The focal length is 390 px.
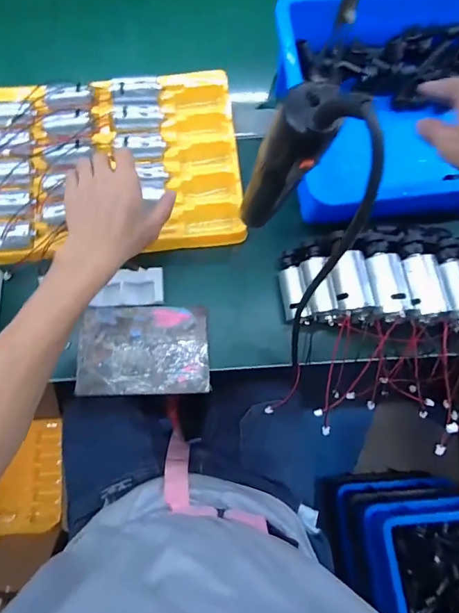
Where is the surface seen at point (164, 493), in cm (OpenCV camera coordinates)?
(-8.7, 23.4, 50.6)

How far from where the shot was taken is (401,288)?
405 mm

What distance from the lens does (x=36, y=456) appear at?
0.96 meters

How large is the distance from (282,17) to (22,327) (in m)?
0.45

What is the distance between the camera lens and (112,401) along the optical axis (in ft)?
2.06

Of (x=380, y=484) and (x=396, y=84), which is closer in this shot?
(x=396, y=84)

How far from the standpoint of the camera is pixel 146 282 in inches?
17.55

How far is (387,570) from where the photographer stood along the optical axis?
0.79m

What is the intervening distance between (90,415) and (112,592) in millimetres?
338

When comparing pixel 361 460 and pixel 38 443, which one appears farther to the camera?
pixel 361 460

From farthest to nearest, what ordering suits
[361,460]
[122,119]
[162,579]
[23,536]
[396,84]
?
[361,460]
[23,536]
[396,84]
[122,119]
[162,579]

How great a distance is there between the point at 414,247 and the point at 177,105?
33.8 cm

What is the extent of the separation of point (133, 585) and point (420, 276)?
1.239 ft

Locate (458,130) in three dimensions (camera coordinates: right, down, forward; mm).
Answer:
(184, -145, 337)

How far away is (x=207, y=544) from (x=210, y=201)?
37.1 cm

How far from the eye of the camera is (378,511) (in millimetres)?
827

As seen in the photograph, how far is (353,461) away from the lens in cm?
119.6

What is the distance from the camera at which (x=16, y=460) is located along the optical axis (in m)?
0.93

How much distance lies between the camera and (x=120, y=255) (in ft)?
1.15

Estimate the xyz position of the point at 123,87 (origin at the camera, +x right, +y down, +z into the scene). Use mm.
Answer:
(-135, -275, 467)

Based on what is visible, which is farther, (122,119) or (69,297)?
(122,119)

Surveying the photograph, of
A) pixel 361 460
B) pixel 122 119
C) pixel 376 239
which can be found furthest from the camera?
pixel 361 460

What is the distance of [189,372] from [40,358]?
0.18 m
